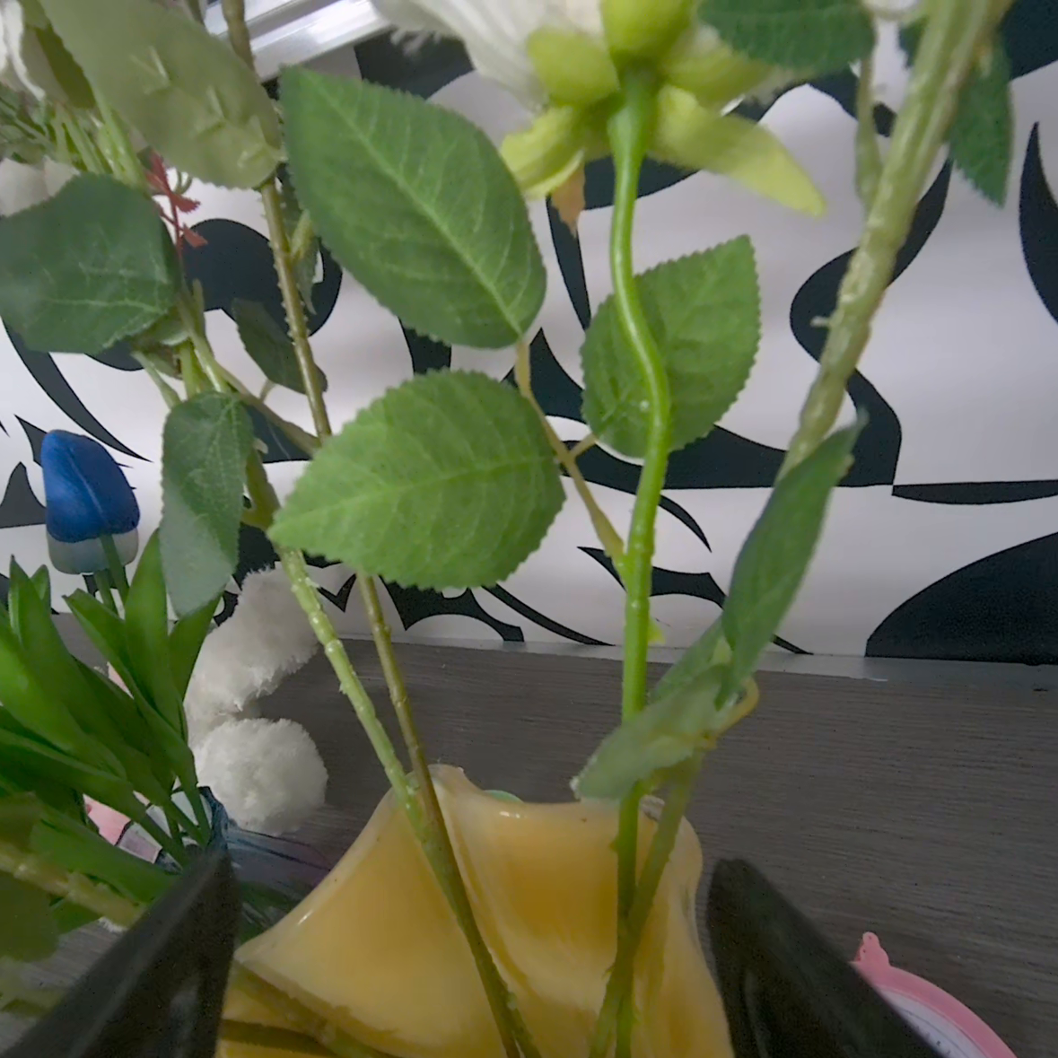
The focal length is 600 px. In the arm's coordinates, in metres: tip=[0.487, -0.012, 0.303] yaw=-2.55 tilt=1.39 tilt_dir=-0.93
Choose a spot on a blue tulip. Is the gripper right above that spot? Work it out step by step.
Blue tulip: pixel (93, 506)
Where the gripper would land: below the image
Offset right in the image ≈ -0.168 m
Offset up in the image ≈ 0.156 m
Image right, in the arm's axes = (cos(yaw), sin(yaw)) = (cos(-2.55), sin(-2.55)) = (-0.830, -0.558)
Image up, in the arm's axes = (-sin(yaw), cos(yaw)) = (0.558, -0.830)
Move = offset right × image right + offset up × image up = -0.168 × (-0.830, -0.558) + 0.156 × (0.558, -0.830) = (0.226, -0.036) m
Goal = tip + move = (0.487, -0.012) + (0.226, -0.036) = (0.713, -0.048) m
Distance to move = √(0.226² + (-0.036)²) = 0.229 m
Lined up (within 0.02 m)? 0.229 ≥ 0.02, so no
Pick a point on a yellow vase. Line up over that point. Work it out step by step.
Yellow vase: pixel (369, 951)
Where the gripper would land: below the image
Offset right in the image ≈ -0.059 m
Offset up in the image ≈ 0.025 m
Image right, in the arm's axes = (cos(yaw), sin(yaw)) = (cos(-2.55), sin(-2.55)) = (-0.830, -0.558)
Image up, in the arm's axes = (-sin(yaw), cos(yaw)) = (0.558, -0.830)
Move = offset right × image right + offset up × image up = -0.059 × (-0.830, -0.558) + 0.025 × (0.558, -0.830) = (0.063, 0.012) m
Goal = tip + move = (0.487, -0.012) + (0.063, 0.012) = (0.550, 0.000) m
Distance to move = √(0.063² + 0.012²) = 0.064 m
Lined up before the move (within 0.02 m)? 0.064 ≥ 0.02, so no
